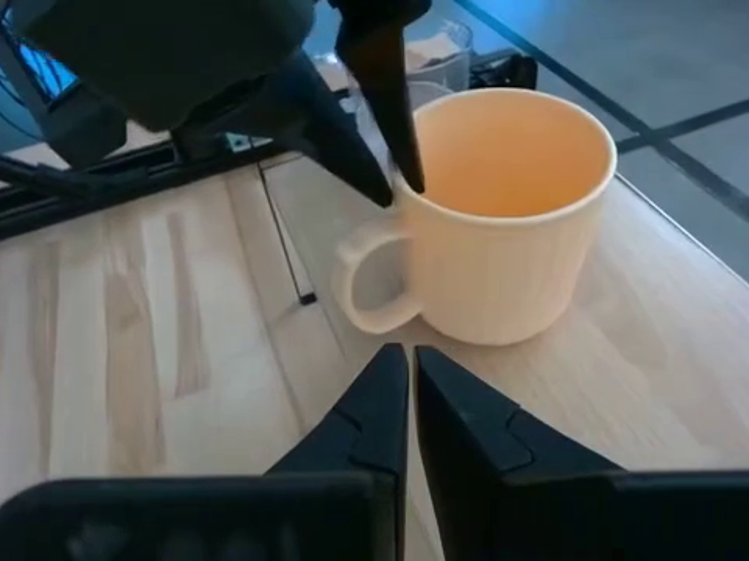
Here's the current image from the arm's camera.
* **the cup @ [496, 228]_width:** 0.083 m.
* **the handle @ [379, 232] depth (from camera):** 0.200 m.
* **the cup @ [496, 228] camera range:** 0.183 m.
